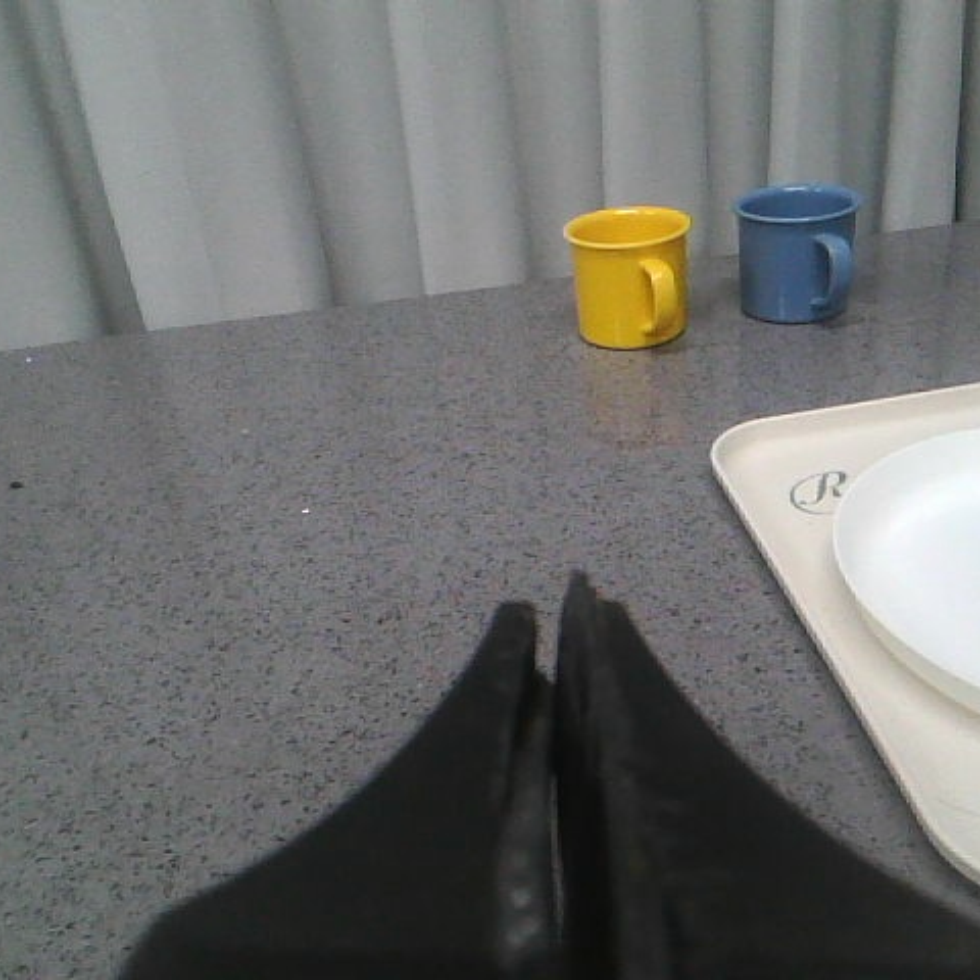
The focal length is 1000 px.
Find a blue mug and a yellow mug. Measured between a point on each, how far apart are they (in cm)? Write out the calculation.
Blue mug: pixel (797, 225), depth: about 58.5 cm
Yellow mug: pixel (629, 250), depth: about 57.2 cm
Gap across the image: about 10.0 cm
Depth gap = 58.5 - 57.2 = 1.3 cm
Distance = sqrt(gap across the image^2 + depth gap^2) = sqrt(10.0^2 + 1.3^2) = 10.1 cm
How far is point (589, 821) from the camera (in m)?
0.09
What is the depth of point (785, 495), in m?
0.44
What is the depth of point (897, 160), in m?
0.74
